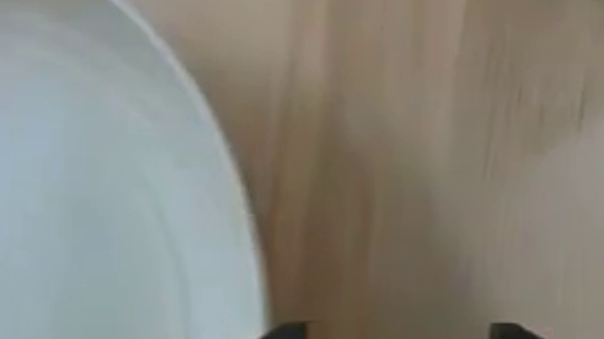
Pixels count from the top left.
- the surface at (78, 160) z-depth: 18.3 centimeters
- depth reading for the surface at (221, 310): 16.1 centimeters
- the surface at (132, 208)–the surface at (555, 78) distance: 10.2 centimeters
- the surface at (221, 310) to the surface at (586, 283) straight line: 7.9 centimeters
- the surface at (414, 303) camera distance: 15.9 centimeters
- the surface at (555, 78) distance to camera: 16.6 centimeters
